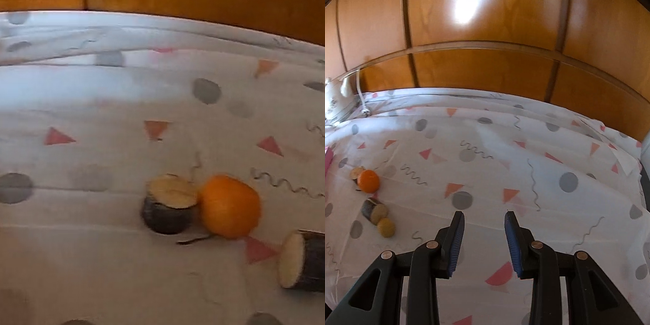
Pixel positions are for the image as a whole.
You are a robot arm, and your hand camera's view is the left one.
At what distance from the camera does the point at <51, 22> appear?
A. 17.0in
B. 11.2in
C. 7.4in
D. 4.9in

A

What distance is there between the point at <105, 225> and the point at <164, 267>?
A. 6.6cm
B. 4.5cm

B

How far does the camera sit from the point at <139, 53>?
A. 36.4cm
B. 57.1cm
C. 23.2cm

A

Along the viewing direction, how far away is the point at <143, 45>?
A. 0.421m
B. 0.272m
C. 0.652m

A

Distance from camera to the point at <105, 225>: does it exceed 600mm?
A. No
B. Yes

A

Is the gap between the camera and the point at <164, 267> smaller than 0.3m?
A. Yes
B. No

A

